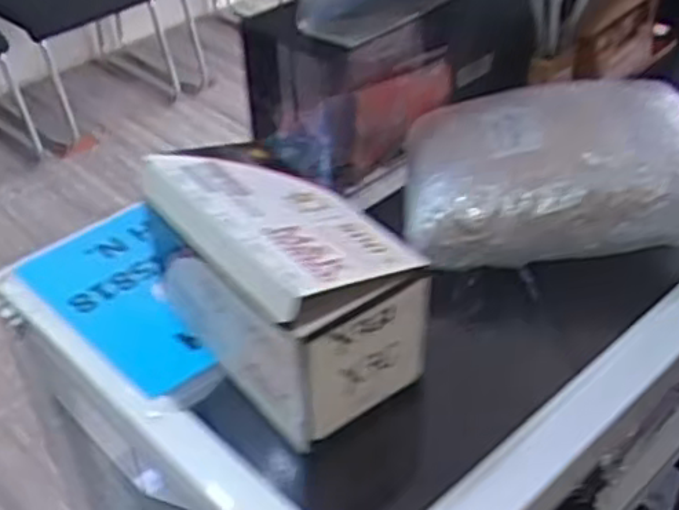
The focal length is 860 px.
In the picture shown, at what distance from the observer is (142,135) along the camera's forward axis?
2.823 m

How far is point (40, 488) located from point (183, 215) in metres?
1.449

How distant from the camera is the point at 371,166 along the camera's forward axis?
699 millimetres

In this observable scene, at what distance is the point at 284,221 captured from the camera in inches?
19.71

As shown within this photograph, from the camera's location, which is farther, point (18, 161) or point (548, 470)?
point (18, 161)

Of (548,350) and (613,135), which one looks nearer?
(613,135)

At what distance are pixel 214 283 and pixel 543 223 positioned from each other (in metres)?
0.229

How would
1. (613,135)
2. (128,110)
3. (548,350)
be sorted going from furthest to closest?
1. (128,110)
2. (548,350)
3. (613,135)

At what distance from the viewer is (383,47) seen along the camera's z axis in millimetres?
641

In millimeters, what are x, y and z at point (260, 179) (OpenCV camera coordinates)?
(-50, -47, 543)

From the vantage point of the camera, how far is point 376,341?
1.605ft

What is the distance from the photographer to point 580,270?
641 millimetres

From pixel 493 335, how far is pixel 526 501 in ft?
0.637

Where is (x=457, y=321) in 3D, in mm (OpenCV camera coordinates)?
(87, 49, 629)

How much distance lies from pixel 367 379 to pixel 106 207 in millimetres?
2223

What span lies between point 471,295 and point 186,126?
7.814 feet

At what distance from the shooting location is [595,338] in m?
0.675

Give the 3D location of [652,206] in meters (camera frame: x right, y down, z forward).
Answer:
(0.208, -0.033, 0.575)

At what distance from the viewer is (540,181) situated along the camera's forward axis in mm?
585

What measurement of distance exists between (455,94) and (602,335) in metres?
0.233

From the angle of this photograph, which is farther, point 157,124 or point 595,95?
point 157,124

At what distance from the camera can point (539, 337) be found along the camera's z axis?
0.660 m

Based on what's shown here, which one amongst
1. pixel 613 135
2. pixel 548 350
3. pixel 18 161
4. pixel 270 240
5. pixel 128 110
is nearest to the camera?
pixel 270 240
